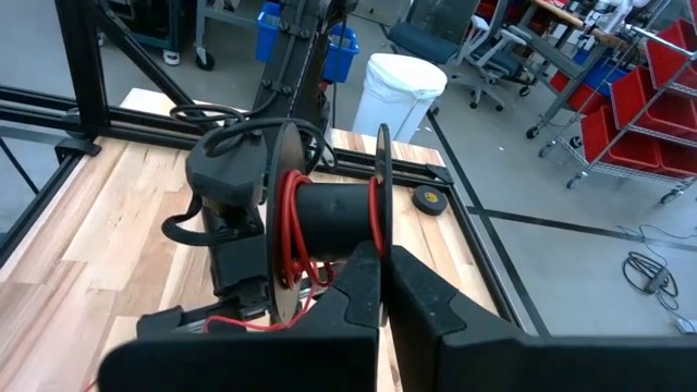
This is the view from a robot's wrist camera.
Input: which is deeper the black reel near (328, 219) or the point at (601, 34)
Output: The point at (601, 34)
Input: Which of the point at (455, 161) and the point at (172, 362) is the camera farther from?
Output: The point at (455, 161)
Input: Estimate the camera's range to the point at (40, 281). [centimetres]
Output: 43 cm
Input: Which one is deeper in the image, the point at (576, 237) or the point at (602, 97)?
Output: The point at (602, 97)
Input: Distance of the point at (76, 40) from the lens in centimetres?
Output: 52 cm
